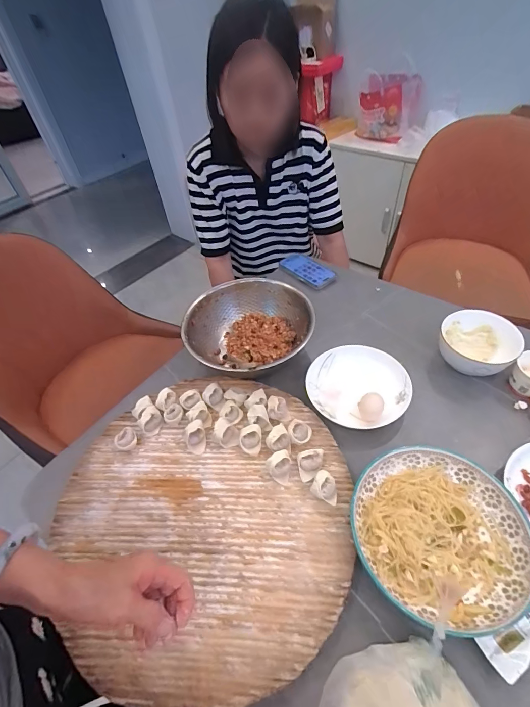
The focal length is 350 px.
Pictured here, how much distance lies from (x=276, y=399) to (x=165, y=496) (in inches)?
8.86

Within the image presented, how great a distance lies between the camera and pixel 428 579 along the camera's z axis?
42.0 cm

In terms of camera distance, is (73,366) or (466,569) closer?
(466,569)

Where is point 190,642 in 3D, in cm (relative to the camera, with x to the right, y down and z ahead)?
(-8.7, 33.4, 40.3)

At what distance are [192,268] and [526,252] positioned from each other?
1.769 m

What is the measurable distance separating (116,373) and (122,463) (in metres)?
0.600

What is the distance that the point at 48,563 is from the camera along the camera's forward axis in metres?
0.305

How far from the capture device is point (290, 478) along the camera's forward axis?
0.519m

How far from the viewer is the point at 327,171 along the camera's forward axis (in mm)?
888

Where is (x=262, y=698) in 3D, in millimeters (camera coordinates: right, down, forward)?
(-3, 365, 369)

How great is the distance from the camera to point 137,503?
1.683ft

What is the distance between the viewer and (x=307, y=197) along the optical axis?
3.016ft

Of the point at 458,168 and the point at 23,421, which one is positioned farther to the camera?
the point at 458,168

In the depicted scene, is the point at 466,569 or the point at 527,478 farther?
the point at 527,478

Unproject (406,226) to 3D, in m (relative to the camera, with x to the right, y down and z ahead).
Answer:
(0.555, -0.497, 1.372)

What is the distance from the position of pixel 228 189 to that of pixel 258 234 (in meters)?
0.148

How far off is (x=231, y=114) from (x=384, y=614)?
906 mm

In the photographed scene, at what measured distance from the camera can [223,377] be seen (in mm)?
642

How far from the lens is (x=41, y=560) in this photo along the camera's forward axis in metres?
0.304

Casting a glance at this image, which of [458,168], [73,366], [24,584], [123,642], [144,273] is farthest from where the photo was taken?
[144,273]

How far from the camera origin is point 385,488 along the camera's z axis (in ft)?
1.639

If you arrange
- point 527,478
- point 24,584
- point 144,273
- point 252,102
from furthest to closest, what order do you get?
point 144,273, point 252,102, point 527,478, point 24,584

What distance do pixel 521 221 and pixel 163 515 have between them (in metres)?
1.940
